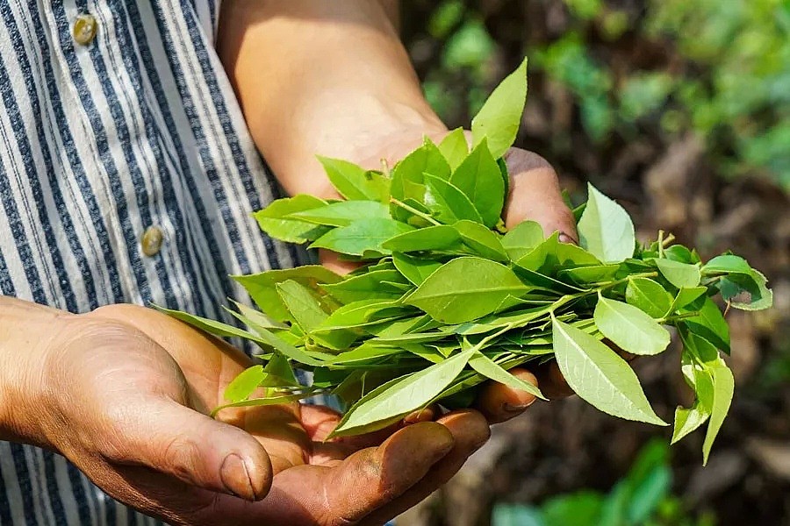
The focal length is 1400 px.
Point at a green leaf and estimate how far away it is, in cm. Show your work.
Pixel: (246, 335)
Endpoints: (154, 307), (321, 363)
Size in the image = sqrt((321 - 154)^2 + (363 - 307)^2) = 176 px
Physical size ≈ 7.5 cm
Distance from the camera = focal length * physical size / size in the image = 1400 * 7.5 / 176 = 59.7 cm
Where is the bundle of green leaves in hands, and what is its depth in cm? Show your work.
Pixel: (478, 294)
Endpoints: (175, 316), (764, 307)
Size in the image = sqrt((764 - 175)^2 + (316 - 307)^2) = 589 px
Physical size ≈ 25.2 cm
Distance from the camera = focal length * physical size / size in the image = 1400 * 25.2 / 589 = 59.9 cm
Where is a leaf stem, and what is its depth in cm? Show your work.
Pixel: (414, 211)
Endpoints: (390, 198), (441, 223)
Size in the image = sqrt((441 - 390)^2 + (223 - 198)^2) = 57 px
Physical size ≈ 2.5 cm
Distance from the camera = focal length * physical size / size in the image = 1400 * 2.5 / 57 = 61.4 cm
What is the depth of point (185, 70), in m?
0.688
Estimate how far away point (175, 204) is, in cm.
67.5
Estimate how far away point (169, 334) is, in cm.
61.7
